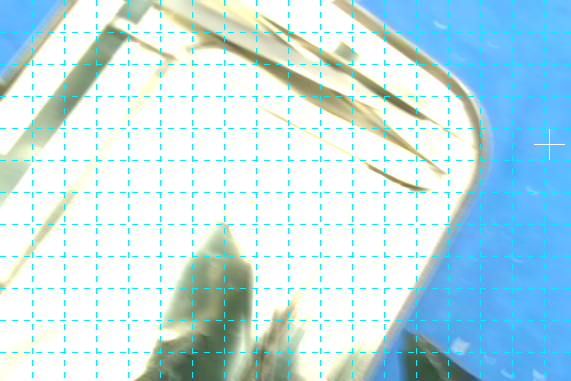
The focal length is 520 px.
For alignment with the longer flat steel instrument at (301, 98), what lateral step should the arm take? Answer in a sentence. Seen from the wrist camera, the longer flat steel instrument at (301, 98) is offset from the fingertips by 0.005m to the left.
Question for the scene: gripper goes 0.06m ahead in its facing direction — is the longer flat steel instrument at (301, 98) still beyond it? yes
